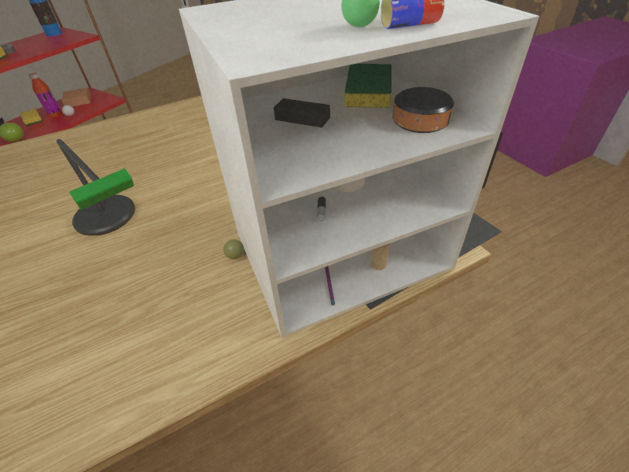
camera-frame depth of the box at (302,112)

Looks like 55.5cm.

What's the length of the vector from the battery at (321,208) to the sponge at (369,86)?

21.0cm

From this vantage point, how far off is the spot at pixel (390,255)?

About 75.9cm from the camera.

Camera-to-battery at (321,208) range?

About 62.7cm from the camera.

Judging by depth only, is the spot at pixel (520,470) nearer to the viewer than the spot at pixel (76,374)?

No

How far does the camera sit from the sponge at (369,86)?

Approximately 59.0cm.

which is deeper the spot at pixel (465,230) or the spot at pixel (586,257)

The more distant is the spot at pixel (586,257).

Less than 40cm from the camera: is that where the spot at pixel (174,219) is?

No

